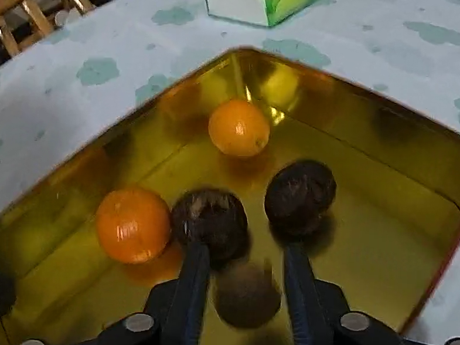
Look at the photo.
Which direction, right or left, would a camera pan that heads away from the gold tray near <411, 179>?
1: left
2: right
1
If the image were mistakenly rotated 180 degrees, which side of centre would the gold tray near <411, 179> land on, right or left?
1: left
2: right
1
